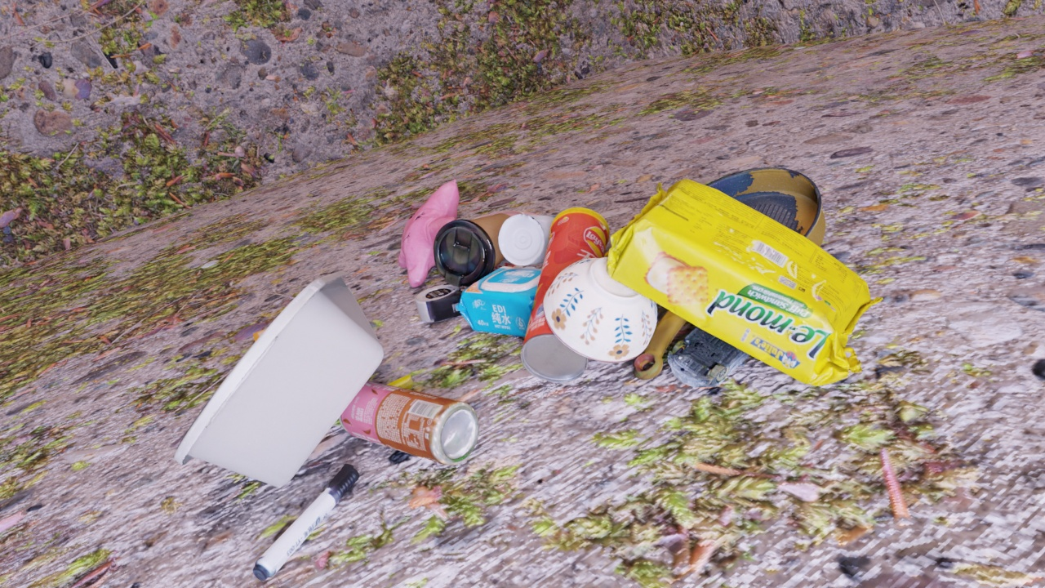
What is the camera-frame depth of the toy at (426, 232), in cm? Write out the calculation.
Edge pixels: (455, 181), (409, 283)
Actual size across the view ≈ 18.3 cm
Size in pixels = √((455 - 409)² + (283 - 181)²) = 112 px
Focal length ≈ 750 px
Distance from the camera = focal length · actual size / size in pixels = 750 · 18.3 / 112 = 122.5 cm
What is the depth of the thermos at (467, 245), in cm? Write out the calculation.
Edge pixels: (434, 255), (502, 255)
Actual size across the view ≈ 9.6 cm
Size in pixels = 502 - 434 = 68 px
Distance from the camera = focal length · actual size / size in pixels = 750 · 9.6 / 68 = 105.9 cm
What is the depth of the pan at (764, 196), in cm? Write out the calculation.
Edge pixels: (785, 169), (694, 387)
Actual size across the view ≈ 26.3 cm
Size in pixels = √((785 - 694)² + (387 - 169)²) = 236 px
Distance from the camera = focal length · actual size / size in pixels = 750 · 26.3 / 236 = 83.6 cm
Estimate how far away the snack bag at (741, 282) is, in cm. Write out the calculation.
Edge pixels: (608, 250), (859, 362)
Actual size across the view ≈ 25.6 cm
Size in pixels = √((859 - 608)² + (362 - 250)²) = 275 px
Distance from the camera = focal length · actual size / size in pixels = 750 · 25.6 / 275 = 69.8 cm
